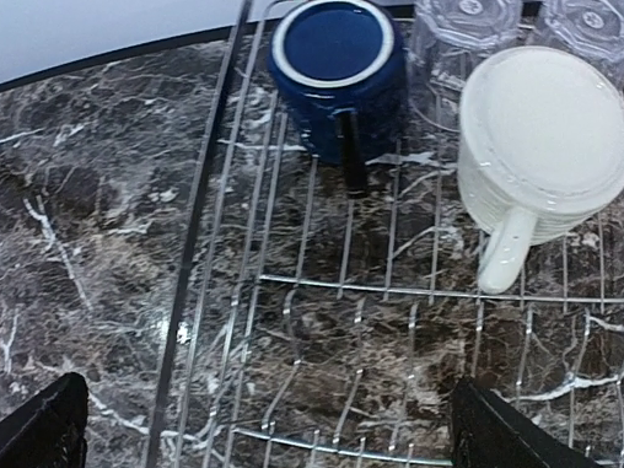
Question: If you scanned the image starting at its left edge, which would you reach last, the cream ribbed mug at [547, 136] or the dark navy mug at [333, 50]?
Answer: the cream ribbed mug

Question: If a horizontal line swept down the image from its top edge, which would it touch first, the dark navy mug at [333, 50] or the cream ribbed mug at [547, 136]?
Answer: the dark navy mug

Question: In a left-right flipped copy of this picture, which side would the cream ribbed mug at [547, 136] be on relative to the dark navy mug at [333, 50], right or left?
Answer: left

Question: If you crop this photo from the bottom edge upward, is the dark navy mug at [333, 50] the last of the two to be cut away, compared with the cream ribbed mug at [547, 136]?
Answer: yes

